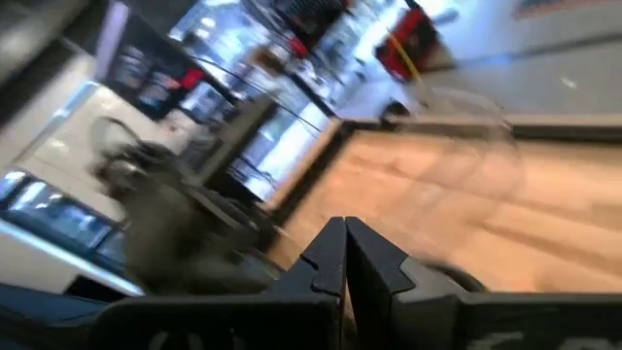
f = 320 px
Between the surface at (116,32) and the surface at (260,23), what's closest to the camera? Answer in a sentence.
The surface at (116,32) sits closer.

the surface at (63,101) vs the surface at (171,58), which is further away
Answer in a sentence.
The surface at (63,101) is the more distant one.

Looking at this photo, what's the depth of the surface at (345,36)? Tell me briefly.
Approximately 10.4 feet.

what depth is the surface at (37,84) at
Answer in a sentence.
I'd say 8.9 feet.

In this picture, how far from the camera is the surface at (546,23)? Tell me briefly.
Depth: 6.6 feet.

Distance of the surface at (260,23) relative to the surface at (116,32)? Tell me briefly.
Straight line: 8.5 feet.

